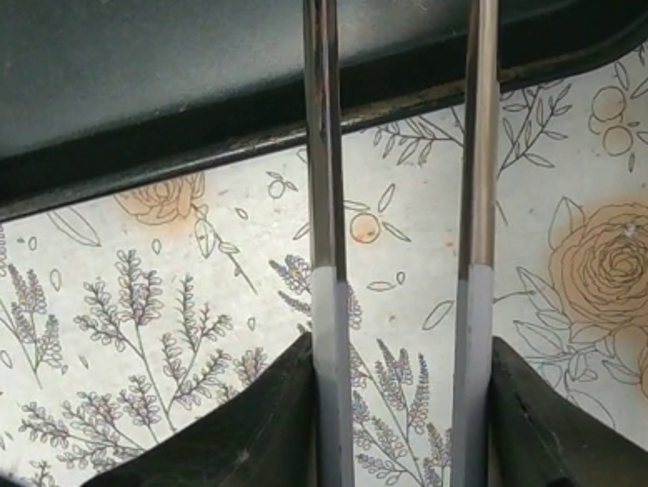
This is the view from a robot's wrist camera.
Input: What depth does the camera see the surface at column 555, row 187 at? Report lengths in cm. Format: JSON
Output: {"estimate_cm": 20.1}
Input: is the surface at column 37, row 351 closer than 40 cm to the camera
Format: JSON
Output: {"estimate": true}
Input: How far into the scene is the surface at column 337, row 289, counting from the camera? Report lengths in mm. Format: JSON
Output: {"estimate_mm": 118}
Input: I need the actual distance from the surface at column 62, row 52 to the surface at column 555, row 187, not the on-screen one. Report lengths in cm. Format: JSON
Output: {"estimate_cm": 14.5}
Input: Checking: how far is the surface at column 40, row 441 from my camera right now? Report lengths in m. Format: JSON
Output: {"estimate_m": 0.262}
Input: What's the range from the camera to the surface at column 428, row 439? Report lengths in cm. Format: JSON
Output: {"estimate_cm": 23.4}
